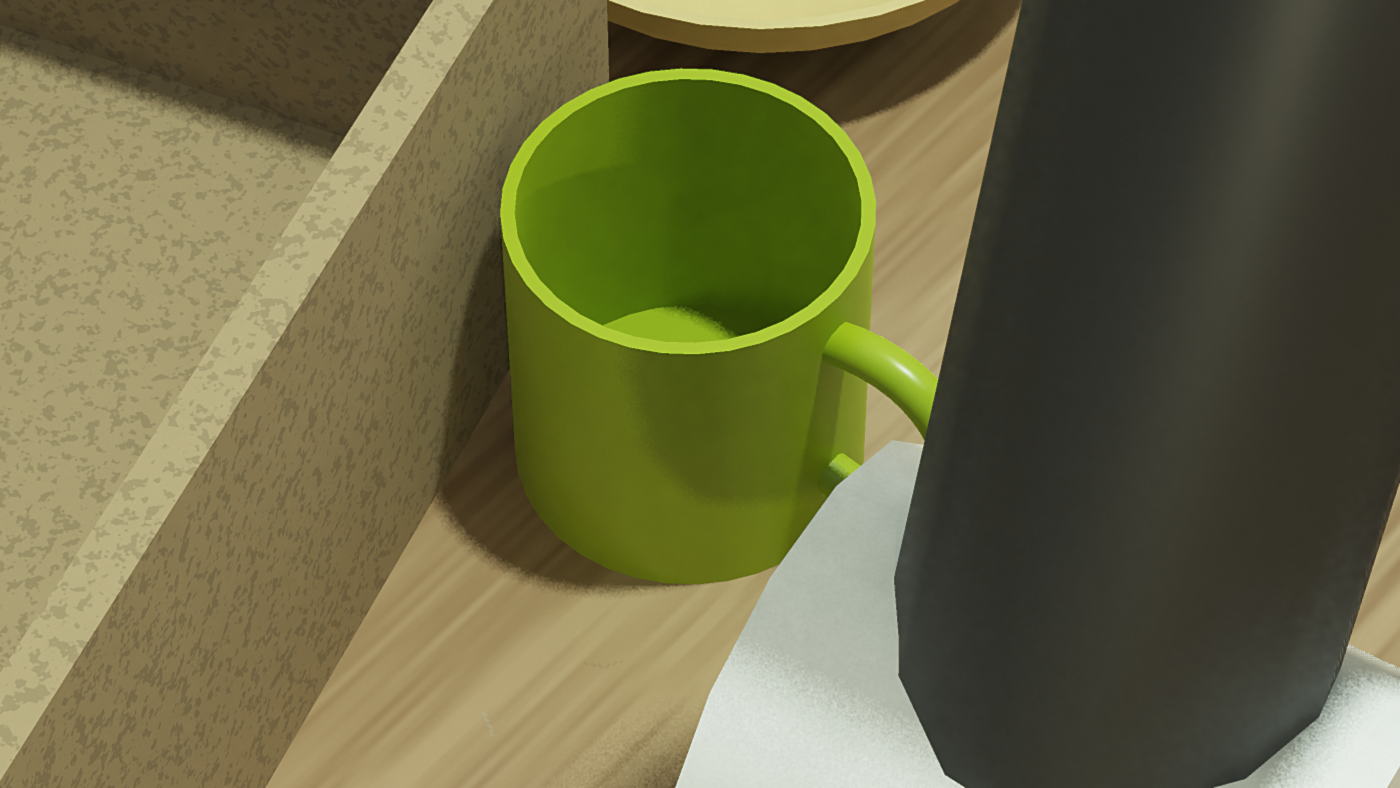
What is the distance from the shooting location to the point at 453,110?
849 mm

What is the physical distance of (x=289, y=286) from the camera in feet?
2.634

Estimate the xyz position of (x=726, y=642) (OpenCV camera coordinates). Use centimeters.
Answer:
(0.6, 5.4, 89.6)

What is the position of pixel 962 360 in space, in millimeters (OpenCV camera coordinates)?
(41, -5, 638)

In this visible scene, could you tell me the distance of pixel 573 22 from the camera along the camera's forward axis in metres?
0.906

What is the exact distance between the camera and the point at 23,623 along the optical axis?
0.896m

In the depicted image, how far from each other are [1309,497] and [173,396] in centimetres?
38.0

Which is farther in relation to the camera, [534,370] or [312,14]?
[312,14]

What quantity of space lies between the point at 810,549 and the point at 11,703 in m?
0.157

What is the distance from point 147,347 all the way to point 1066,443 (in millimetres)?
373

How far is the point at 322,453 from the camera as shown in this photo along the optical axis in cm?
84.0

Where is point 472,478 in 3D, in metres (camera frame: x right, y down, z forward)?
(-0.051, 0.019, 0.924)

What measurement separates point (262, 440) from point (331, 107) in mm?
189

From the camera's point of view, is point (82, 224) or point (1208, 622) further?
point (82, 224)

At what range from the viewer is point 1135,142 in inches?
23.03

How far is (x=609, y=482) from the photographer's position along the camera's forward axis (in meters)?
0.883

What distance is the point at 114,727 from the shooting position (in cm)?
77.8

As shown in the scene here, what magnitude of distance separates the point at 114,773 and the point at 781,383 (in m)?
0.166

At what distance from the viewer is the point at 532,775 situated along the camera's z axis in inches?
34.45

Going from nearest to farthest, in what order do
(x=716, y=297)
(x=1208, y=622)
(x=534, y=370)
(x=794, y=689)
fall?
(x=1208, y=622), (x=794, y=689), (x=534, y=370), (x=716, y=297)

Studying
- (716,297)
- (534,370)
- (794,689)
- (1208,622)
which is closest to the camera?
(1208,622)
